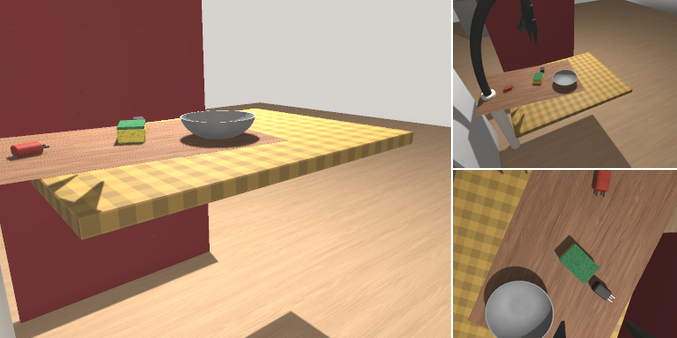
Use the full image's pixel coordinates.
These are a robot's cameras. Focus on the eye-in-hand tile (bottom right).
lateral delta fingertips to the bowl at (x=519, y=311)
Answer in inches. Reply in plain English.
=> Approximately 5.5 inches to the left.
Lateral shift needed to align the end effector with the plug at (x=602, y=181) in inches? Reply in plain English.
=> Best guess: 3.2 inches to the right.
Robot, how far forward along the approach axis is the plug at (x=602, y=181) from your fingertips in inches? Reply in plain English.
=> Looks like 11.0 inches.
what's the forward distance to the bowl at (x=519, y=311) from the fingertips along the gripper's pointing direction
Answer in inches. Reply in plain English.
=> Around 11.6 inches to go.
What vertical jog, in the end effector's frame, puts the fingertips in line with the plug at (x=602, y=181) in inches? Reply in plain English.
=> Nudge it 8.2 inches up.
